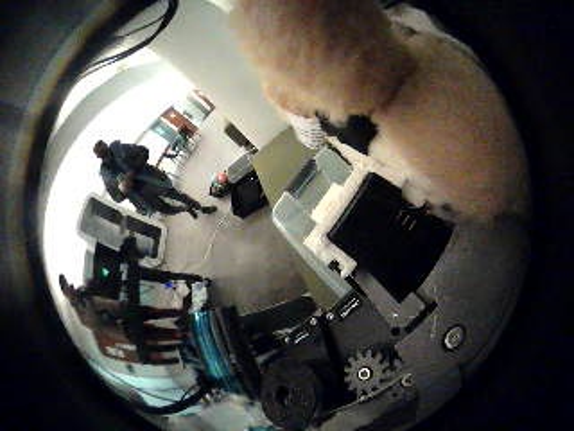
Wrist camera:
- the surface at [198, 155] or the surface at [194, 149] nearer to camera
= surface at [198, 155]
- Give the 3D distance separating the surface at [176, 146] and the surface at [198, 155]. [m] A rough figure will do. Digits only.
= 2.0
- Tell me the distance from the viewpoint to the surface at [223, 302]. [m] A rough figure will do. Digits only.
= 1.1
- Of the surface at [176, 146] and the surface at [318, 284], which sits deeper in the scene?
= surface at [176, 146]
